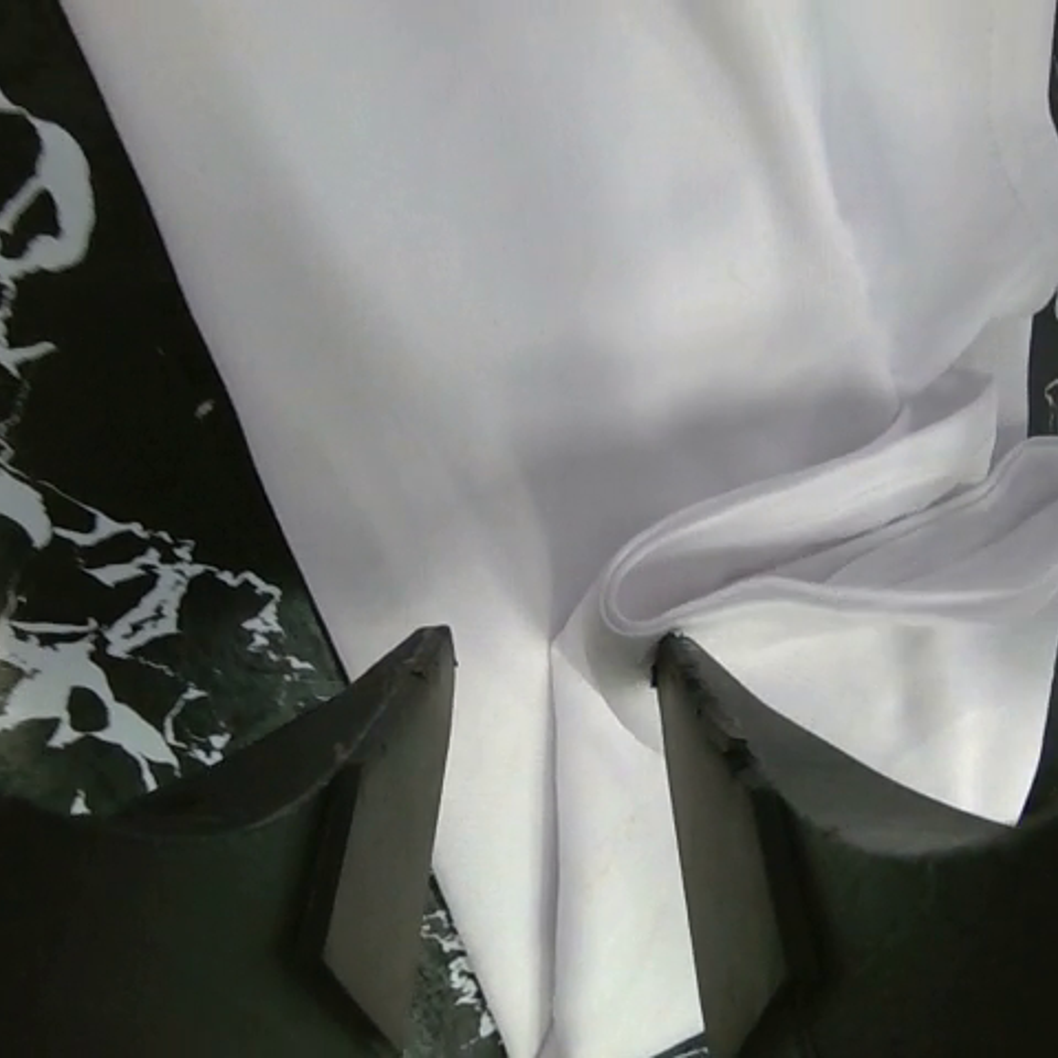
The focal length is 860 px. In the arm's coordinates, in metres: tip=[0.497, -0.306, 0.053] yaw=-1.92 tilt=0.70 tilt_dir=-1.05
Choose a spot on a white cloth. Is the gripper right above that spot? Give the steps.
White cloth: pixel (616, 314)
Spot straight below the gripper: (484, 586)
Error right in the picture ~ 0.027 m
Error up in the picture ~ 0.052 m
Picture right, in the arm's axes = (cos(yaw), sin(yaw)) = (cos(-1.92), sin(-1.92)) = (-0.342, -0.940)
Picture up, in the arm's axes = (-sin(yaw), cos(yaw)) = (0.940, -0.342)
Move = error right * picture right + error up * picture up = 0.027 * (-0.342, -0.940) + 0.052 * (0.940, -0.342) = (0.040, -0.043) m
New position = tip + move = (0.497, -0.306) + (0.040, -0.043) = (0.537, -0.349) m
Length of the move = sqrt(0.040**2 + (-0.043)**2) = 0.059 m
Lined up (within 0.02 m)? 0.059 >= 0.02, so no
